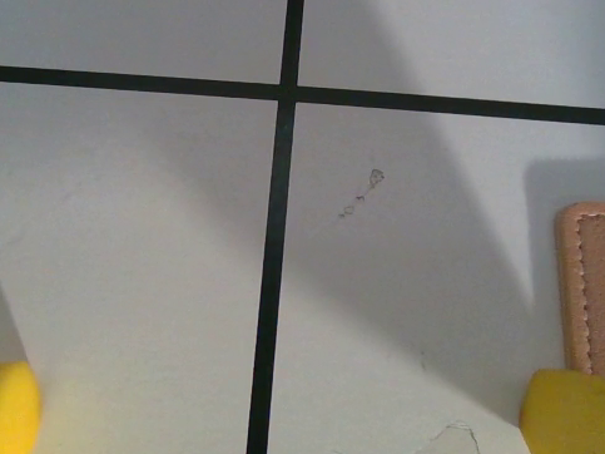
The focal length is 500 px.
need distance the point at column 444, row 258 to the point at column 437, row 414
In centimeters, please. The segment joining the point at column 444, row 258 and the point at column 437, row 414 has a length of 3.0cm.
Compute the depth of the point at column 370, row 376 in camera coordinates. In centimeters, please. The camera's distance to the point at column 370, row 376 comes out to 9.7cm.
What depth does the camera see the point at column 179, row 58 at? In centimeters, please. Looking through the camera, the point at column 179, row 58 is about 11.0cm away.
Estimate the distance that separates the point at column 224, row 317 and the point at column 179, row 58. In centimeters, please. The Euclidean distance from the point at column 224, row 317 to the point at column 179, row 58 measures 5.9cm.
